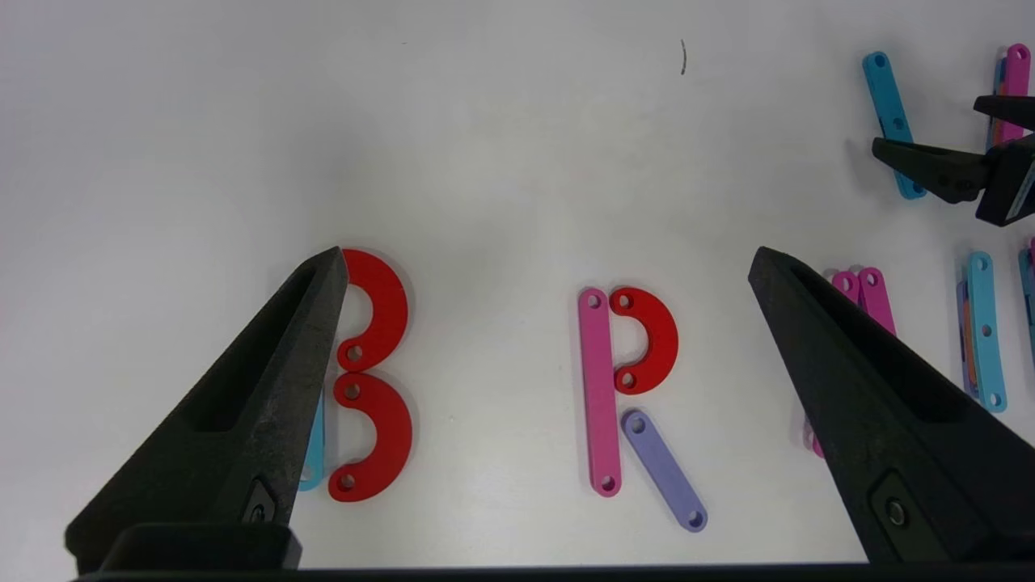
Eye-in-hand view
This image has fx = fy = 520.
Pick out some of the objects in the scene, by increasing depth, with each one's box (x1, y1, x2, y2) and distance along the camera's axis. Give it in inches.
- blue plastic strip: [298, 391, 324, 491]; 11.5 in
- red curved plastic piece: [328, 373, 412, 502]; 12.0 in
- red curved plastic piece: [337, 249, 408, 372]; 12.4 in
- purple plastic strip: [622, 410, 708, 533]; 13.1 in
- pink plastic strip: [577, 288, 621, 497]; 13.2 in
- red curved plastic piece: [609, 287, 678, 394]; 13.3 in
- pink plastic strip: [858, 268, 897, 335]; 14.6 in
- pink plastic strip: [832, 271, 860, 305]; 14.8 in
- blue plastic strip: [965, 251, 1007, 412]; 15.3 in
- blue plastic strip: [862, 51, 926, 200]; 15.7 in
- blue plastic strip: [1018, 248, 1035, 362]; 16.1 in

